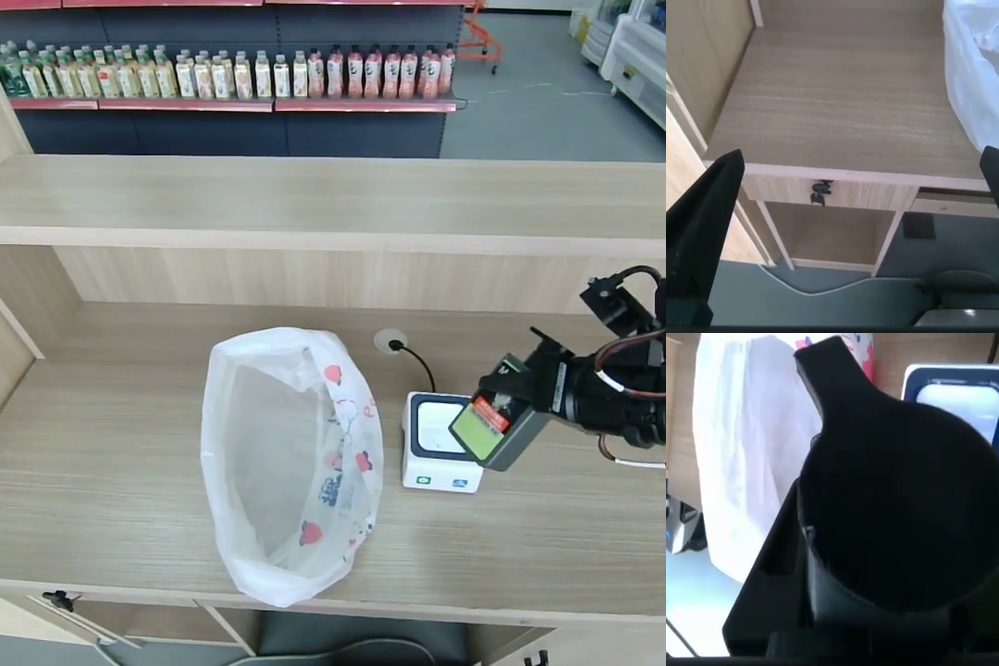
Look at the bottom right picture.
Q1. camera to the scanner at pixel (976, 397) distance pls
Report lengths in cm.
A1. Approx. 20.9 cm.

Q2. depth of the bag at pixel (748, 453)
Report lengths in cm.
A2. Approx. 41.4 cm.

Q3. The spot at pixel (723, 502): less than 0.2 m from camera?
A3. Nope.

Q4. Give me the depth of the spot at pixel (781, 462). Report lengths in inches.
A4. Approx. 17.1 in.

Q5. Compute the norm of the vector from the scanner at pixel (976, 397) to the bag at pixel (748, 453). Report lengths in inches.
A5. Approx. 11.7 in.

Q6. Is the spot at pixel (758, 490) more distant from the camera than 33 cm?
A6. Yep.

